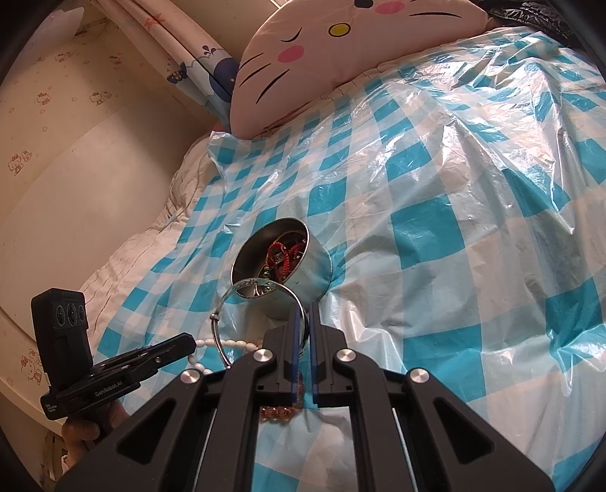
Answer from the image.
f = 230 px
### what depth is the spot at pixel 352,402 at
0.063 metres.

### what depth is the spot at pixel 267,256 at
0.249 metres.

### what depth is the spot at pixel 180,380 at
0.061 metres.

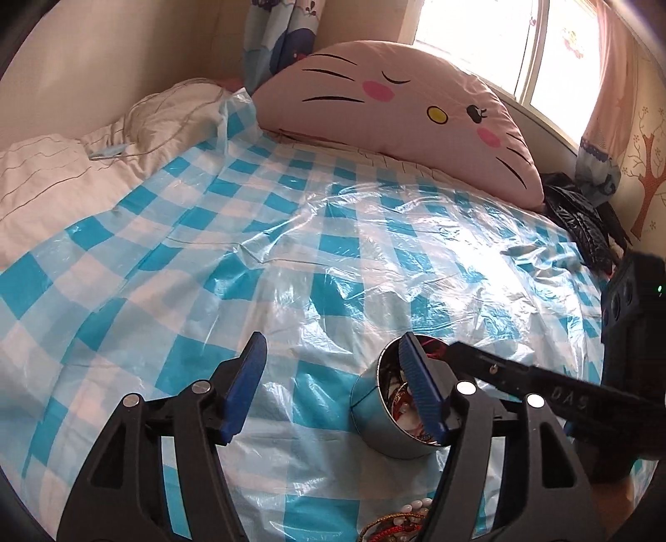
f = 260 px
### what depth is the spot at pixel 187,368 at
0.172 metres.

### what depth is the spot at pixel 296,417 at
0.164 metres.

### what depth is the spot at pixel 439,162 at
0.706 metres.

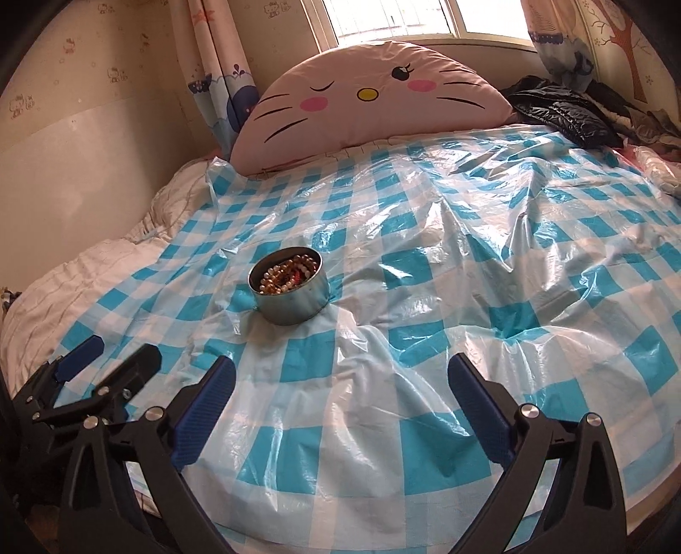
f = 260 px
### what depth is the spot at pixel 418,121 at
0.737 metres.

### what depth is the spot at pixel 448,487 at
0.112 metres.

### what depth is the spot at pixel 277,480 at
0.139 metres.

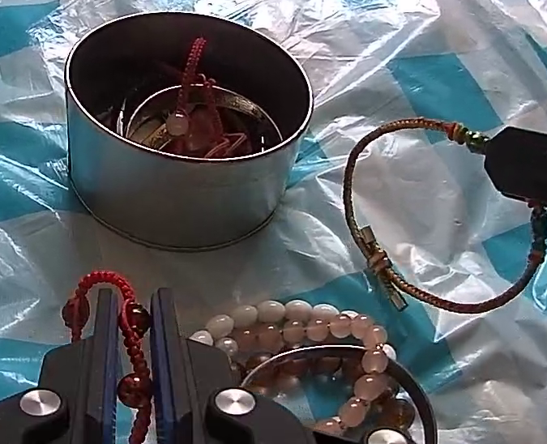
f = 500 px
### what depth is the spot at pixel 238,394 at
0.085 metres.

### what depth is the spot at pixel 294,10 at
0.296 metres.

### what depth is the spot at pixel 263,250 at
0.197 metres.

